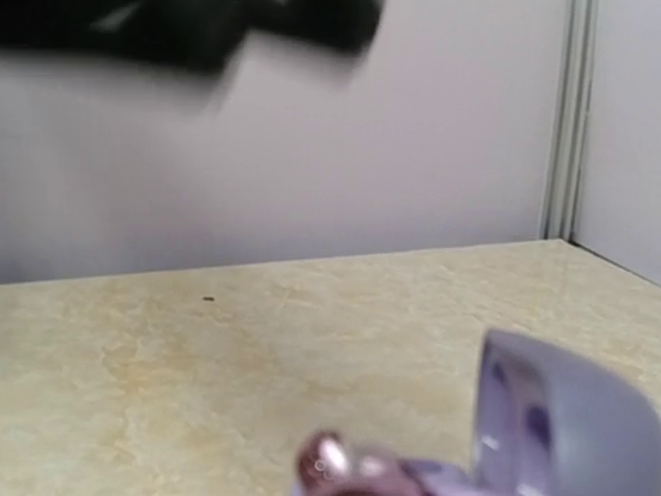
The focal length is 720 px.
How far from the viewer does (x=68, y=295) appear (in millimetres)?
664

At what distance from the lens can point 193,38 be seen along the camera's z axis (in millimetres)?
103

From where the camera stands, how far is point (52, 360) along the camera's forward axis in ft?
1.757

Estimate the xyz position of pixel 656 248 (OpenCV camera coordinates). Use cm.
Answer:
(39.1, 0.0, 81.5)

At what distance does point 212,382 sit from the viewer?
0.515 m

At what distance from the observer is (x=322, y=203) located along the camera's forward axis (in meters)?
0.840

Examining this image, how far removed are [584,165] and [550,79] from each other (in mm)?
125

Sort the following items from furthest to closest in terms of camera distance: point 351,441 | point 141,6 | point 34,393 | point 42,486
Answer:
point 34,393
point 351,441
point 42,486
point 141,6

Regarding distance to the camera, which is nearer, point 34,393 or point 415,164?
point 34,393

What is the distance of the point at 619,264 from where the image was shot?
87.8 cm

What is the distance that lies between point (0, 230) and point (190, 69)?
2.255ft

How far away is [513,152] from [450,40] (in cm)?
17.9

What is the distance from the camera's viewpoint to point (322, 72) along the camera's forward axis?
2.599 feet

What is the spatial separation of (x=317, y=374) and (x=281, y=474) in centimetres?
13.3

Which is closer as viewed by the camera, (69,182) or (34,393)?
(34,393)

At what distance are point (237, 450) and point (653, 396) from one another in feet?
1.035

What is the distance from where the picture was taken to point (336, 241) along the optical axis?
863 millimetres

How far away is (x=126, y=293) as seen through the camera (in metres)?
0.674

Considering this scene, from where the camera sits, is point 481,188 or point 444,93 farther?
point 481,188

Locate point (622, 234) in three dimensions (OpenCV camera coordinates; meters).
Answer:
(0.370, -0.018, 0.872)

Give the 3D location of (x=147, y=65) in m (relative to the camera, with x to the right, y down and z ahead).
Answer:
(-0.029, -0.029, 0.112)

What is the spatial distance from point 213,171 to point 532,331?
37.9 centimetres

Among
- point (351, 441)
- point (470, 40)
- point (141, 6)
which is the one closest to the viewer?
point (141, 6)
